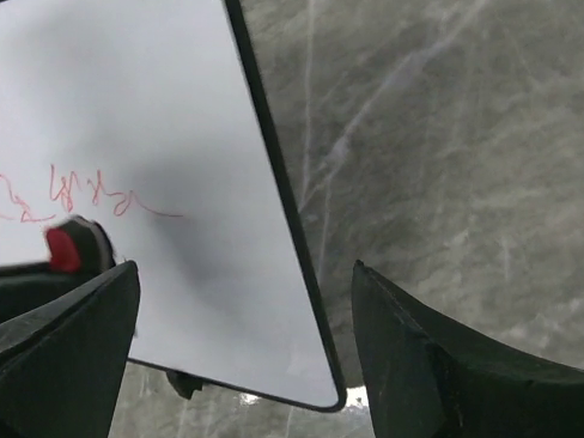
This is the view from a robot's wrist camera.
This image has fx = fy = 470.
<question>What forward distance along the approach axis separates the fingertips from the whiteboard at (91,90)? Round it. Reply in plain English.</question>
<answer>About 12 cm.</answer>
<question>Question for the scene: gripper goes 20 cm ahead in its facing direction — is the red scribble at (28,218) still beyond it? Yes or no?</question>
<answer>no</answer>
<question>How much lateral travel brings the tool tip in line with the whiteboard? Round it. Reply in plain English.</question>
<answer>8 cm left, approximately.</answer>
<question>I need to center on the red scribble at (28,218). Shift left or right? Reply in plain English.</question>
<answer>Confirmed: left.</answer>
